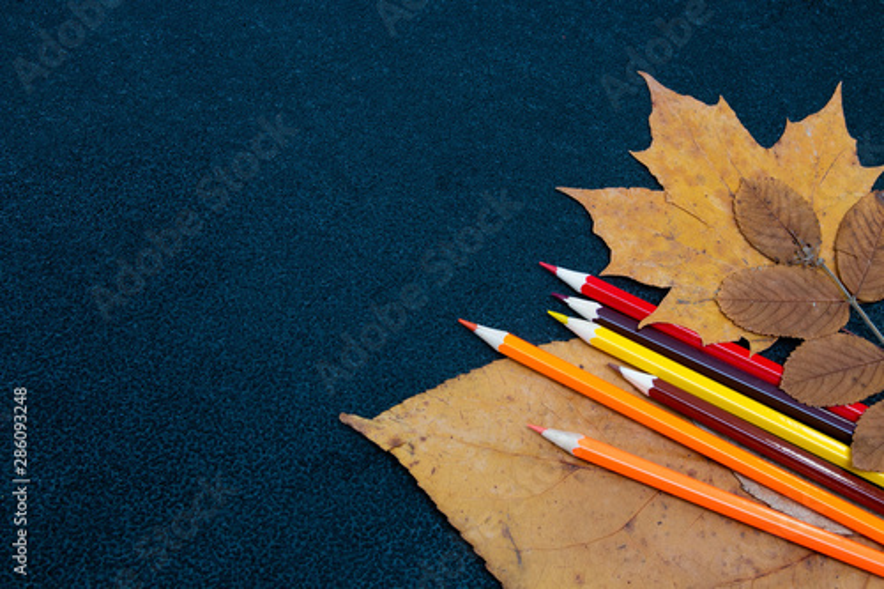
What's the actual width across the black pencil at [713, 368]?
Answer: Looks like 0.6 cm.
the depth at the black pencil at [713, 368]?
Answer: About 26.1 cm from the camera.
